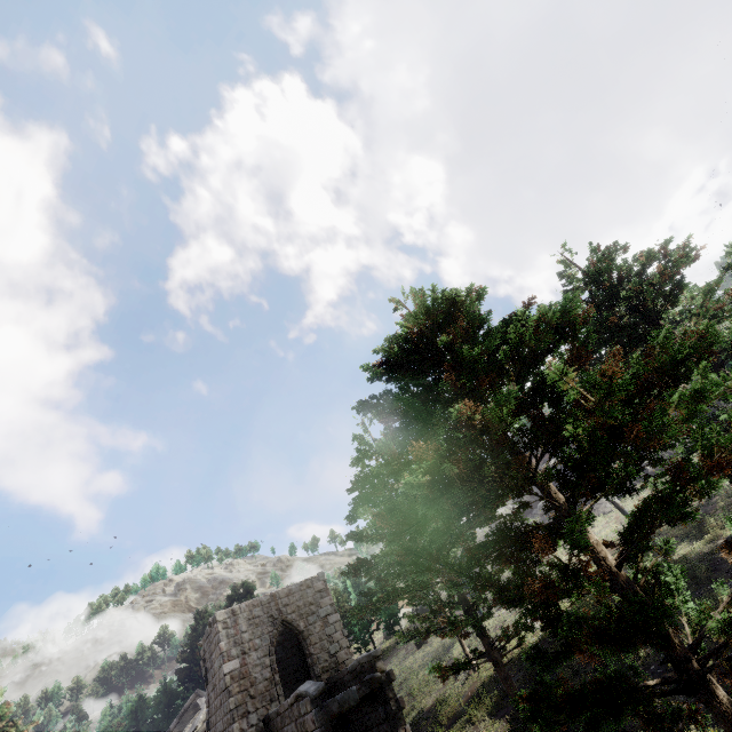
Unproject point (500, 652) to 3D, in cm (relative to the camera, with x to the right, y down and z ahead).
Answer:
(431, 919, 1174)

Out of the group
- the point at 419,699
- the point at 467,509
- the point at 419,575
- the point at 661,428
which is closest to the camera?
the point at 661,428

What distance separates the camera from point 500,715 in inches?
537

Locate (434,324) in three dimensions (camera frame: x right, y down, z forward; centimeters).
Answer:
(114, -70, 612)

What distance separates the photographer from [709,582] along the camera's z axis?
13062mm

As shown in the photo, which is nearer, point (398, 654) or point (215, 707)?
point (215, 707)

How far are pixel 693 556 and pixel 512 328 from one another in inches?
699

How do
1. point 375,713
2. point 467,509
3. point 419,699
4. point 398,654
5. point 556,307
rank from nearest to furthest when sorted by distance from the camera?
point 556,307 < point 467,509 < point 375,713 < point 419,699 < point 398,654

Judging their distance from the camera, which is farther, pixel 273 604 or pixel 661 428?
pixel 273 604

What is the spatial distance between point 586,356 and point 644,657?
1173 centimetres

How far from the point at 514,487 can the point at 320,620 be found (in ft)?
61.8

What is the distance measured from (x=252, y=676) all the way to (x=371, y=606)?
980 centimetres

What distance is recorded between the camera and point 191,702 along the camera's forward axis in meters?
32.6

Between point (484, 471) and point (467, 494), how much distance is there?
372 millimetres

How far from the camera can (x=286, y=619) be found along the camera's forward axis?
60.8ft

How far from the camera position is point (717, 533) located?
52.2 ft

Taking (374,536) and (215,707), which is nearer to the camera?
(374,536)

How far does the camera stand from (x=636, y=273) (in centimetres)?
1255

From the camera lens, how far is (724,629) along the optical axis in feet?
10.1

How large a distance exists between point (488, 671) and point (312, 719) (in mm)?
9769

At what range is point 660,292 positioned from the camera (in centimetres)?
1220

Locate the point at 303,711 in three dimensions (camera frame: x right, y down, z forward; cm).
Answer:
(-212, 1178, 1246)

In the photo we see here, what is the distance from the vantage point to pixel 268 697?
16.1 meters
